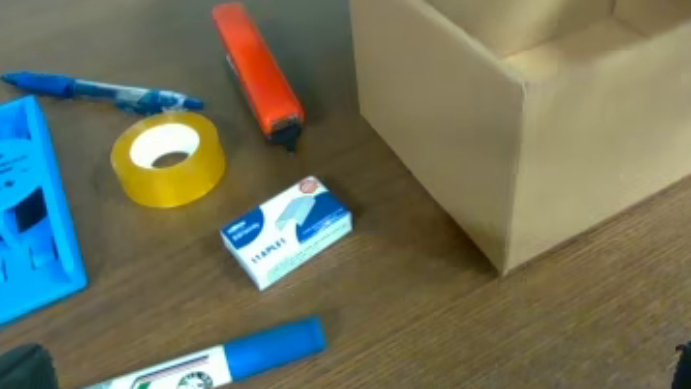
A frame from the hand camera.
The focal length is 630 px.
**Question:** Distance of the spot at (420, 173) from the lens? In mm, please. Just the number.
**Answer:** 310

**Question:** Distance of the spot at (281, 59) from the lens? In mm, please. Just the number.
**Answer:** 401

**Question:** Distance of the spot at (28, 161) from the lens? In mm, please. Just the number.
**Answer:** 313

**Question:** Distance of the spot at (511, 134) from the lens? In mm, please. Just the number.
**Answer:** 217

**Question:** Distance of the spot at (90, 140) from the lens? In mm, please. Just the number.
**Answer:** 364

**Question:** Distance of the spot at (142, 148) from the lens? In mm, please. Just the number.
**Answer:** 327

